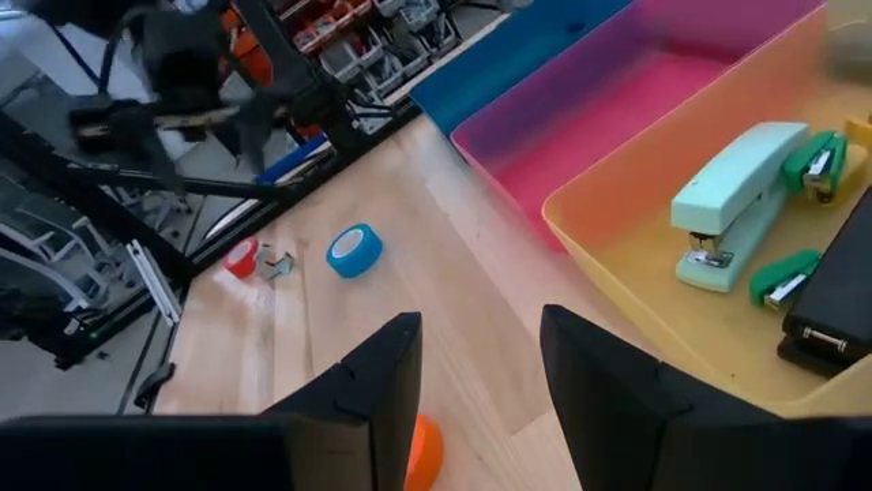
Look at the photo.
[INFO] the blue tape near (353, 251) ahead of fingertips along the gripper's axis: 36 cm
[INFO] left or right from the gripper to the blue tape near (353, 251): left
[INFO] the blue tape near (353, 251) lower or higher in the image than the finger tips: higher
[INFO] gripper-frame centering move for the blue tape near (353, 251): left by 10 cm, then down by 12 cm
